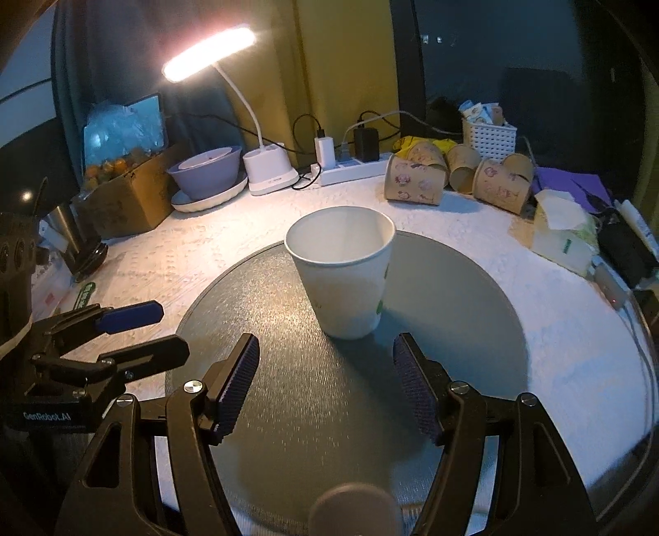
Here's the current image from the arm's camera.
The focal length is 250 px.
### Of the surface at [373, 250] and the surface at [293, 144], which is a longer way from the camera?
I'd go with the surface at [293, 144].

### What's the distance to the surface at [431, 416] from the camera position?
It's 6.7 centimetres away.

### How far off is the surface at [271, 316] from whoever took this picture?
The surface at [271, 316] sits about 21.9 centimetres away.

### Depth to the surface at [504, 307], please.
It's roughly 18.3 centimetres from the lens.

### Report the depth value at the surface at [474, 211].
It's 31.8 centimetres away.

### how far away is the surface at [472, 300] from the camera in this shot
It's roughly 19.8 centimetres from the lens.

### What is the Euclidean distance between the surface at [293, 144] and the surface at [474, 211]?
That's roughly 37.1 centimetres.

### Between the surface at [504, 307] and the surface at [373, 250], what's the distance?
About 13.3 centimetres apart.

